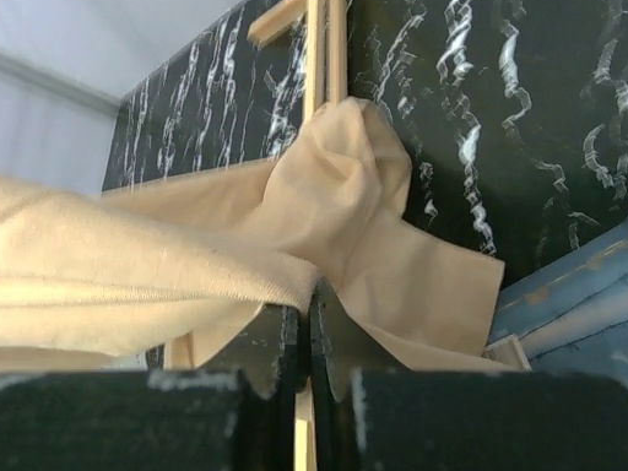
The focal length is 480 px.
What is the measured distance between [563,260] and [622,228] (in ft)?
0.111

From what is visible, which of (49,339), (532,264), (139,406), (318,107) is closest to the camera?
(139,406)

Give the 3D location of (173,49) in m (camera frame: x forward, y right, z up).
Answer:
(0.786, -0.234, 0.309)

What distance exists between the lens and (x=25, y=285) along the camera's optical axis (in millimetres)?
165

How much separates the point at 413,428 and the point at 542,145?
1.060 feet

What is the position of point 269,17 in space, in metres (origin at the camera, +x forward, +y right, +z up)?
(0.565, -0.054, 0.260)

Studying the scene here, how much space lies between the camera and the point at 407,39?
0.423 metres

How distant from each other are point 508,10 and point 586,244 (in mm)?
201

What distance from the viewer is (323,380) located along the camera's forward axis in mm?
74

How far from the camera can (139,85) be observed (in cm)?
88.1

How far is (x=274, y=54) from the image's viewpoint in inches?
22.71

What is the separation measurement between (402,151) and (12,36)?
721 millimetres

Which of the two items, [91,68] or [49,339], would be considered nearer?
[49,339]

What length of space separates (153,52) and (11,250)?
0.725m

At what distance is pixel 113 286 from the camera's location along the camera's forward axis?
5.98 inches

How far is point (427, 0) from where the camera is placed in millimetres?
419

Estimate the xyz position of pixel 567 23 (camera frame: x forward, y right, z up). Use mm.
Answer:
(321, 173, 144)

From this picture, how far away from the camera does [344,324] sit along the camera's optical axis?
0.335 ft

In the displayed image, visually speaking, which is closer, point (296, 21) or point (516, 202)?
point (516, 202)

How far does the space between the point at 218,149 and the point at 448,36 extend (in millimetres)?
324

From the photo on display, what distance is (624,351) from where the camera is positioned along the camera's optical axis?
235 mm

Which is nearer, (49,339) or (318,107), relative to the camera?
(49,339)

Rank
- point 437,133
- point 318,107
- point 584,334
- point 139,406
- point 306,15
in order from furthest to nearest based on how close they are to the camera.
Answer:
1. point 306,15
2. point 318,107
3. point 437,133
4. point 584,334
5. point 139,406
